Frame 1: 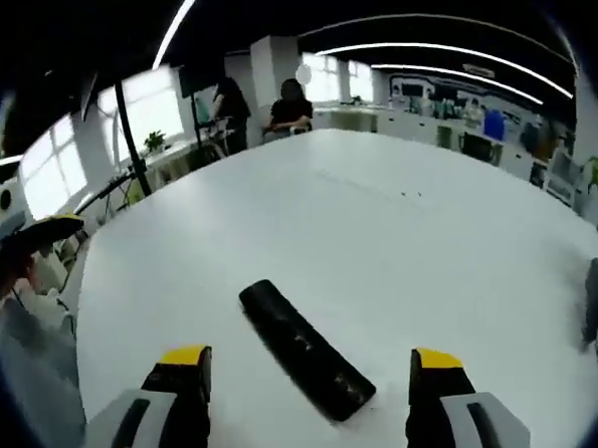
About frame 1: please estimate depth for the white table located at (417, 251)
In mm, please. 229
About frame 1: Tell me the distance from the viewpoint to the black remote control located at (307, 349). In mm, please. 136
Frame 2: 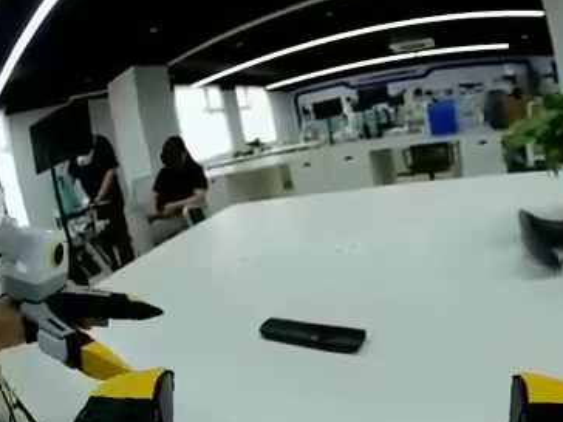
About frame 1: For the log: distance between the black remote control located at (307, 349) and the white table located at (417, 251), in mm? 178
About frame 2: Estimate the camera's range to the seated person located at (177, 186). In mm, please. 2358
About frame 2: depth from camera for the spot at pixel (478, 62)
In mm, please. 4234
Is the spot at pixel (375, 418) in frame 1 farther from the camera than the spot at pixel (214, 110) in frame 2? Nope
